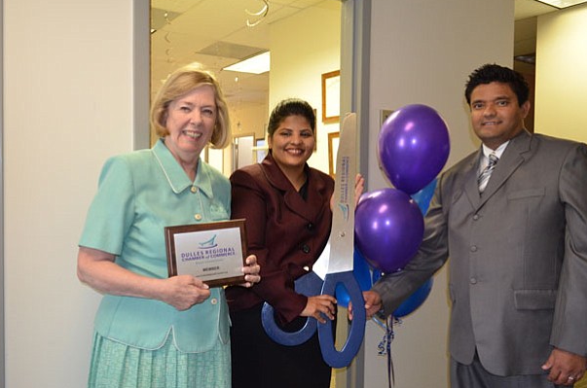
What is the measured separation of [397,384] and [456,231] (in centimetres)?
128

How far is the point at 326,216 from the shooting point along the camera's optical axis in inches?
72.1

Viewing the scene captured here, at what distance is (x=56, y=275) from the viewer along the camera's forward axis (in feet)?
5.70

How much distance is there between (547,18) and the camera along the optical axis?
16.2 ft

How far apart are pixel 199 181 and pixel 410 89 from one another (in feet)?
5.19

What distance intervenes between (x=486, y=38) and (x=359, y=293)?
2.09 m

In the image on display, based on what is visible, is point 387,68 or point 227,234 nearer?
point 227,234

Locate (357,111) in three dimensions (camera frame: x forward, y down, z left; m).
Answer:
(2.50, -0.40, -0.31)

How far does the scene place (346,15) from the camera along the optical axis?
8.19 ft

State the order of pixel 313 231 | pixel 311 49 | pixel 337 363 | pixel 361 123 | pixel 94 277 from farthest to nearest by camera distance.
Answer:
pixel 311 49 → pixel 361 123 → pixel 313 231 → pixel 337 363 → pixel 94 277

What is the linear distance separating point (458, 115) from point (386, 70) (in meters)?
0.58

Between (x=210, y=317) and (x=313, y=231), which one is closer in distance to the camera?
(x=210, y=317)

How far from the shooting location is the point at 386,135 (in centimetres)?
172

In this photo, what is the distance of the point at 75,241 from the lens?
177 centimetres

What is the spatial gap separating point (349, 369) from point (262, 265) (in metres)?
1.12

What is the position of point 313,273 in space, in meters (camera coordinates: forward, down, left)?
(1.65, 0.26, -0.07)

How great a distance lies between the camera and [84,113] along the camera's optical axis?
5.82 feet

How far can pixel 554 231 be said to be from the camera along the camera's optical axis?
5.25 feet

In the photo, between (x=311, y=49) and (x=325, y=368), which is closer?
(x=325, y=368)

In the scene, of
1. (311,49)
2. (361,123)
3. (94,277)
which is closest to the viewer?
(94,277)

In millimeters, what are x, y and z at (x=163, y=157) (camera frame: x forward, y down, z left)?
(1454, -105, 372)

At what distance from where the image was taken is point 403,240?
5.37ft

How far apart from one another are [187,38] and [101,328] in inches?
193
